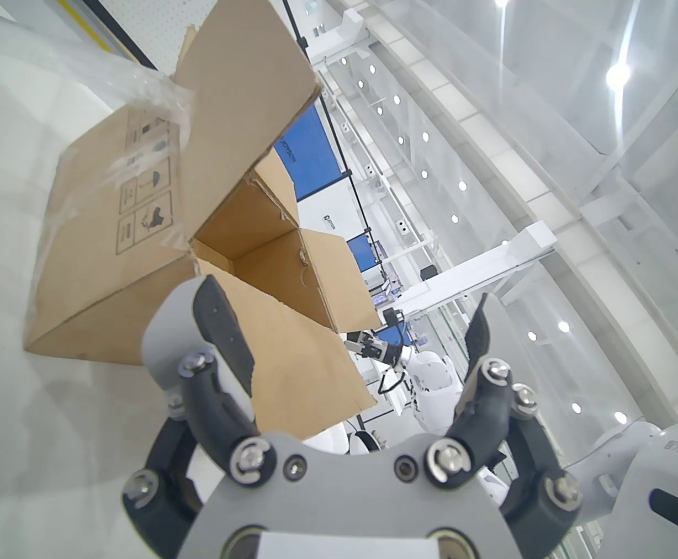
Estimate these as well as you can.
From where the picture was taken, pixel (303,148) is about 280 cm away.
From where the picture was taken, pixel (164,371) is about 8 cm away.
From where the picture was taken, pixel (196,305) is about 9 cm away.
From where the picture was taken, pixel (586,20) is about 259 cm away.
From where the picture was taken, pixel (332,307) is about 47 cm away.
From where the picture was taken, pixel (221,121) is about 17 cm away.
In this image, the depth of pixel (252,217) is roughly 46 cm.
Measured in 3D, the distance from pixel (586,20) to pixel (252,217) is 483 cm.
